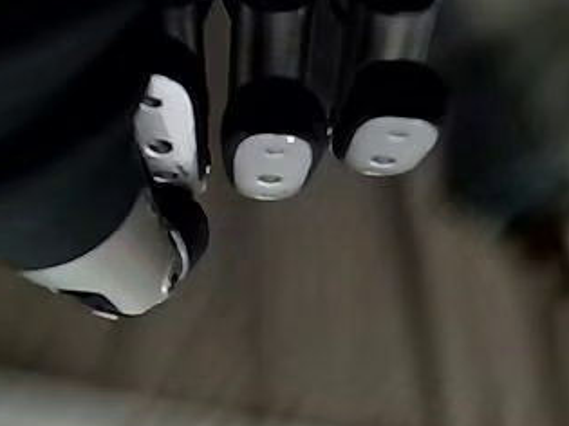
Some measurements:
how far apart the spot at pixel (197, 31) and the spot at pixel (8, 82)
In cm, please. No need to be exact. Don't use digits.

Five centimetres

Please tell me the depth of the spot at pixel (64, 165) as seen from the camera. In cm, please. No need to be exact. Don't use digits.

Seven centimetres

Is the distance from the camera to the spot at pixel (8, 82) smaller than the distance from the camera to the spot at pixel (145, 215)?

Yes

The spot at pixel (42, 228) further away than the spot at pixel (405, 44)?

No

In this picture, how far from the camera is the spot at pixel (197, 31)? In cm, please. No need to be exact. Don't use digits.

Ten centimetres

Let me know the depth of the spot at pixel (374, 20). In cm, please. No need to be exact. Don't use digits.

Ten centimetres

